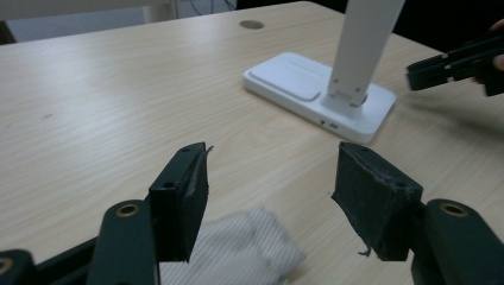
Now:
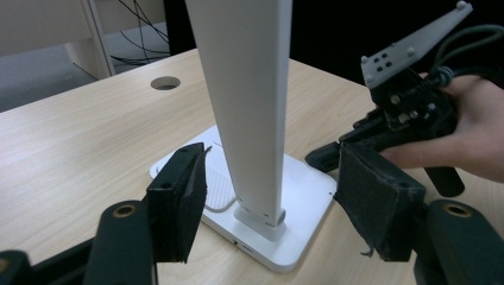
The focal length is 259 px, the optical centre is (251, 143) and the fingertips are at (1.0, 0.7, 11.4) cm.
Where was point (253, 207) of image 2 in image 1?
[343, 88]
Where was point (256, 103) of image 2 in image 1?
out of view
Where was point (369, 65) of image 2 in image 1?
out of view
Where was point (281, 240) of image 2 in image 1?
[360, 118]
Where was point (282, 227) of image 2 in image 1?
[361, 110]
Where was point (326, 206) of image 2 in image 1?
[391, 104]
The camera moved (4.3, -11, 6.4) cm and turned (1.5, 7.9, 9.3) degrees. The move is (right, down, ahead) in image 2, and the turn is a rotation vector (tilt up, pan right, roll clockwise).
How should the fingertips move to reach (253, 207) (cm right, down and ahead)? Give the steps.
Same point in image 1: (343, 88)
Lens distortion: small
With the camera's turn undone = (343, 88) rotated by (-1.5, -7.9, -9.3) degrees = (295, 86)
Shift in y = 86 - 207 = -121 px
Pixels from centre = 86 - 143 = -57 px
Depth = (focal length · move down - pixels from centre · move ahead) / shift = (259 · (-11) - (-57) · 6.4) / (-121) = (-2849 - (-364.8)) / (-121) = -2484.2 / (-121) = 20.5 cm
Right of the camera = (x - centre x) · depth / focal length = (253 - 251) · 20.5 / 259 = 0.2 cm
Down from the camera = (y - centre y) · depth / focal length = (207 - 143) · 20.5 / 259 = 5.1 cm
From the fingertips = (right, down, depth) - fingertips = (0.2, 5.1, 20.5) - (1.0, 0.7, 11.4) = (-0.8, 4.4, 9.1) cm
Between the fingers? no
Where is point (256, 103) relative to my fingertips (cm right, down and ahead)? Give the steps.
Same point in image 1: out of view, so can't triangulate
Depth by eye ≈ 11.9 cm
Right of the camera = (x - centre x) · depth / focal length = (256 - 251) · 11.9 / 259 = 0.2 cm
Down from the camera = (y - centre y) · depth / focal length = (103 - 143) · 11.9 / 259 = -1.8 cm
From the fingertips = (right, down, depth) - fingertips = (0.2, -1.8, 11.9) - (1.0, 0.7, 11.4) = (-0.8, -2.5, 0.5) cm
Between the fingers? no
